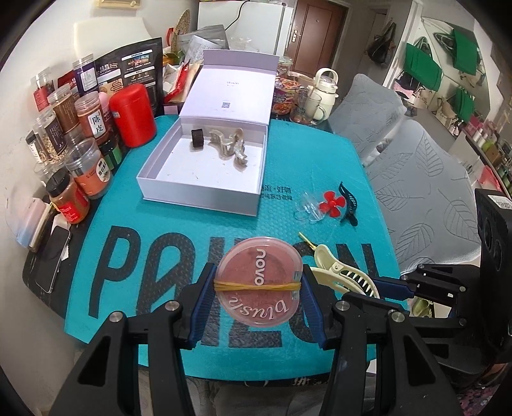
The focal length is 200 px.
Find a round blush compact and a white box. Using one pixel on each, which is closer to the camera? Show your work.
Round blush compact: at (258, 262), depth: about 10.7 cm
White box: at (230, 96), depth: about 43.4 cm
Comparison: 10.7 < 43.4
Closer: round blush compact
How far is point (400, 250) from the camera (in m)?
0.41
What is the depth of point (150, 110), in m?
0.40
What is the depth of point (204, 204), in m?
0.34
